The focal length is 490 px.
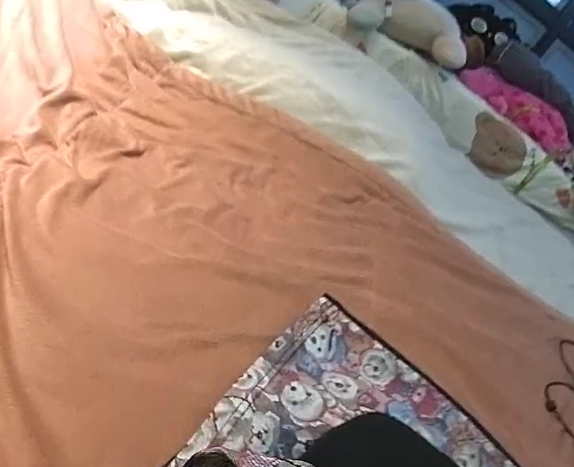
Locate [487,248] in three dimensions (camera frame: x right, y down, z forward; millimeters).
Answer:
(360, 15, 833)

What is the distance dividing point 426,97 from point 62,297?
3.835ft

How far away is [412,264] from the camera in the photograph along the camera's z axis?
622 millimetres

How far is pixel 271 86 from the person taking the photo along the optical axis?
2.501 feet

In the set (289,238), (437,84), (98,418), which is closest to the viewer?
(98,418)

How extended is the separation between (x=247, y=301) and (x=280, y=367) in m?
0.08

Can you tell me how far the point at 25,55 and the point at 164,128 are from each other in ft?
0.67

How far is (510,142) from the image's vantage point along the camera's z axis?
1285mm

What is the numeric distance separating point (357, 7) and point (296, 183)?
0.86 metres

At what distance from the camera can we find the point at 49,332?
0.984 feet

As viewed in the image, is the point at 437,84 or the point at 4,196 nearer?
the point at 4,196

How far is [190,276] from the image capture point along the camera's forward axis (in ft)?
1.35

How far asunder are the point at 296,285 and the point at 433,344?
0.17m

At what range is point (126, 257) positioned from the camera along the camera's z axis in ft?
1.29

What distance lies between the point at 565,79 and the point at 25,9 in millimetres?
2016

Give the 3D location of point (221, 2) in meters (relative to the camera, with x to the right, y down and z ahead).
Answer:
(-0.140, -0.487, 0.930)

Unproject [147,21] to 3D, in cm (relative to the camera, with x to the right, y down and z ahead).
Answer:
(-22.7, -35.9, 72.8)

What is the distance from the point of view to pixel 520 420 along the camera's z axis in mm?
473

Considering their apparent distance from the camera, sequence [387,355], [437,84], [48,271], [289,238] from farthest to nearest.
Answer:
1. [437,84]
2. [289,238]
3. [387,355]
4. [48,271]

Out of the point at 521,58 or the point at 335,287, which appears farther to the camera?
the point at 521,58

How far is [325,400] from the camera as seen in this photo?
13.89 inches

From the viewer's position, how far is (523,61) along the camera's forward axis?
54.01 inches

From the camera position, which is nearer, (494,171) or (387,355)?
(387,355)
